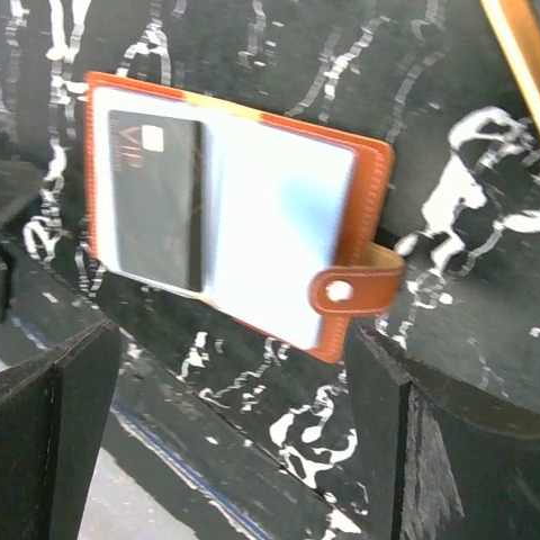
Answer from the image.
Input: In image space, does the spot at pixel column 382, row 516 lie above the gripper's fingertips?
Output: no
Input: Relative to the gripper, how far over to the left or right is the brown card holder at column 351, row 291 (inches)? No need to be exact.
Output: right by 2 inches
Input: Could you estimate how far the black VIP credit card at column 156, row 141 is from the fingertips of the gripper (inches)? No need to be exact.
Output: around 5 inches
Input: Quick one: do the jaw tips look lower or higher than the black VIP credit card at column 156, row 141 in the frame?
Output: lower
